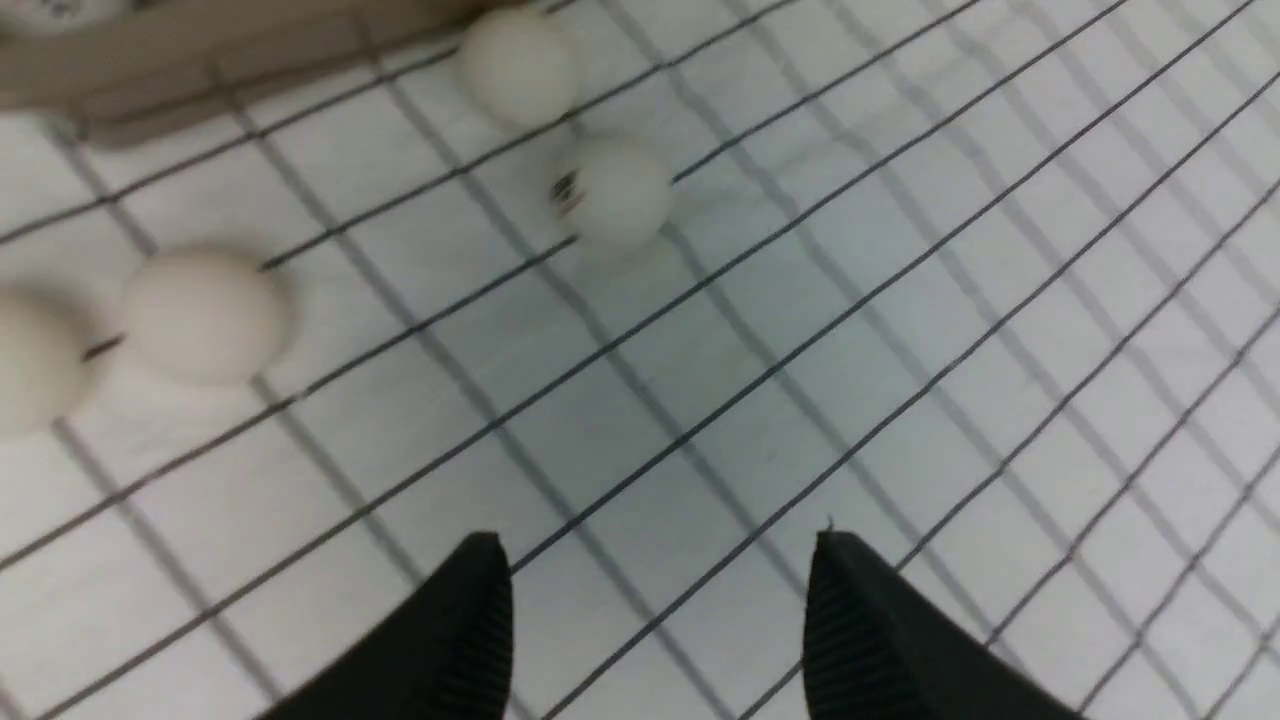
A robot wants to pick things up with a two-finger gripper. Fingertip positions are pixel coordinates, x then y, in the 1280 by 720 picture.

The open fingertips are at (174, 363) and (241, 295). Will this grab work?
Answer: No

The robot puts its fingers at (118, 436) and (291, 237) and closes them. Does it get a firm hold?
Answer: Yes

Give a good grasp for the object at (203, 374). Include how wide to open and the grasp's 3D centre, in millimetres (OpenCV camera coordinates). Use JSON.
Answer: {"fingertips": [[86, 358], [325, 306]], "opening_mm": 61, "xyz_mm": [-119, -11, 249]}

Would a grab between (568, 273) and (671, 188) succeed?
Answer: Yes

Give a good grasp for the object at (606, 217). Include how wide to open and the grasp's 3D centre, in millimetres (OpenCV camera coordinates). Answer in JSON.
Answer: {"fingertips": [[540, 164], [669, 247]], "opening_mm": 51, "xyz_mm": [-13, -55, 302]}

